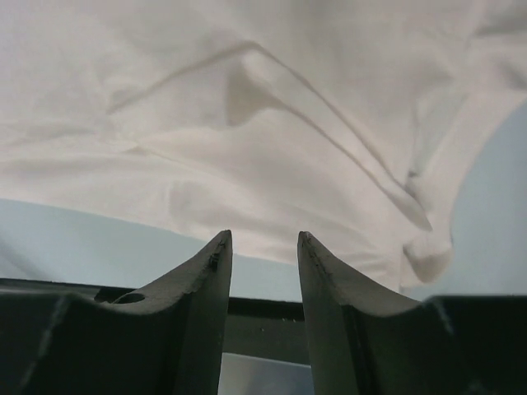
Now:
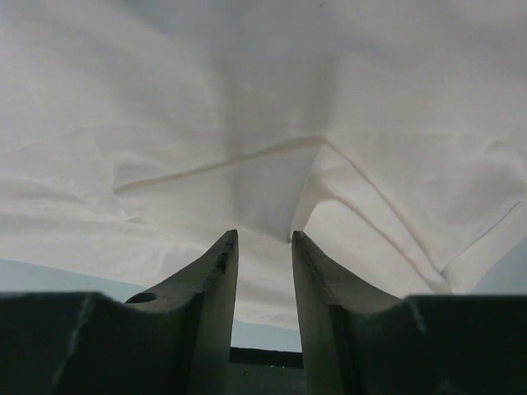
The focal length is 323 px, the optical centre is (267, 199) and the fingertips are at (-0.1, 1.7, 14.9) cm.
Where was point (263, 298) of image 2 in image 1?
[251, 227]
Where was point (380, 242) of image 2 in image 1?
[336, 154]
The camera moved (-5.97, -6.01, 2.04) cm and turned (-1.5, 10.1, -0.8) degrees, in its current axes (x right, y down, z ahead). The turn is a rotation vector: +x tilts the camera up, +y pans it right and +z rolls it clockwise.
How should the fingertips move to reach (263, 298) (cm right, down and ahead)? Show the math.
In image 1: (251, 227)
Lens distortion: small
Without the rotation = (251, 227) rotated by (1.5, -10.1, 0.8) degrees = (193, 218)
Parallax in y = 218 - 298 = -80 px
Pixels from centre = 218 - 199 = 19 px
Depth = (focal length × move down - pixels from centre × move ahead) / parallax = (323 × (-6.01) - 19 × 2.04) / (-80) = (-1941.23 - 38.76) / (-80) = -1979.99 / (-80) = 24.7 cm
Right of the camera = (x - centre x) × depth / focal length = (263 - 267) × 24.7 / 323 = -0.3 cm
Down from the camera = (y - centre y) × depth / focal length = (298 - 199) × 24.7 / 323 = 7.6 cm
From the fingertips = (right, down, depth) - fingertips = (-0.3, 7.6, 24.7) - (-0.1, 1.7, 14.9) = (-0.2, 5.9, 9.8) cm
Between the fingers? no
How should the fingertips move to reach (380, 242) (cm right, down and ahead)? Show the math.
In image 1: (336, 154)
Lens distortion: small
Without the rotation = (336, 154) rotated by (1.5, -10.1, 0.8) degrees = (279, 147)
Parallax in x = 279 - 380 = -101 px
Pixels from centre = 279 - 267 = 12 px
Depth = (focal length × move right - pixels from centre × move ahead) / parallax = (323 × (-5.97) - 12 × 2.04) / (-101) = (-1928.31 - 24.48) / (-101) = -1952.79 / (-101) = 19.3 cm
Right of the camera = (x - centre x) × depth / focal length = (380 - 267) × 19.3 / 323 = 6.8 cm
Down from the camera = (y - centre y) × depth / focal length = (242 - 199) × 19.3 / 323 = 2.6 cm
From the fingertips = (right, down, depth) - fingertips = (6.8, 2.6, 19.3) - (-0.1, 1.7, 14.9) = (6.9, 0.9, 4.4) cm
Between the fingers? no
